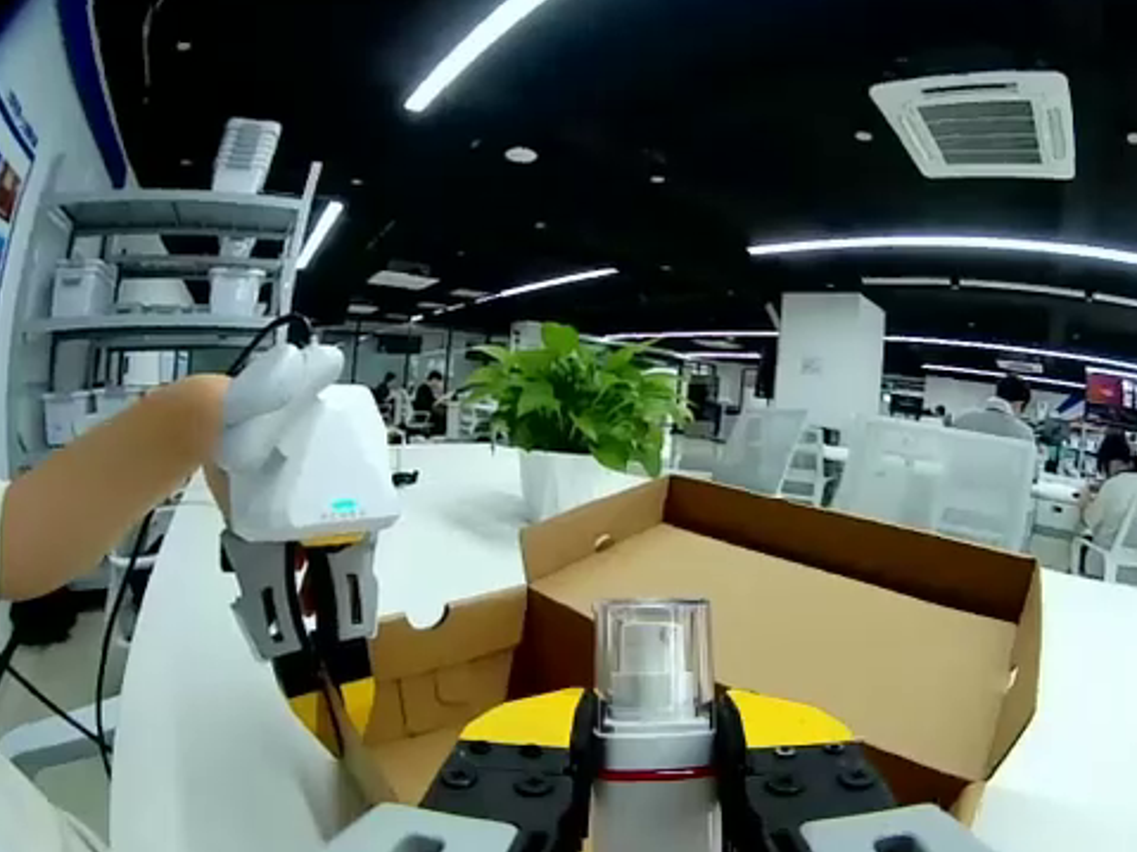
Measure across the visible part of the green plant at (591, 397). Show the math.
Physical size ≈ 37.5 cm
Edges: (475, 371), (688, 419)
Apparent size = sqrt((688 - 475)^2 + (419 - 371)^2) = 218 px
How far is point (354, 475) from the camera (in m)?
0.17
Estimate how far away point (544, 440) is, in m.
0.78
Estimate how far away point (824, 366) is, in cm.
519.0
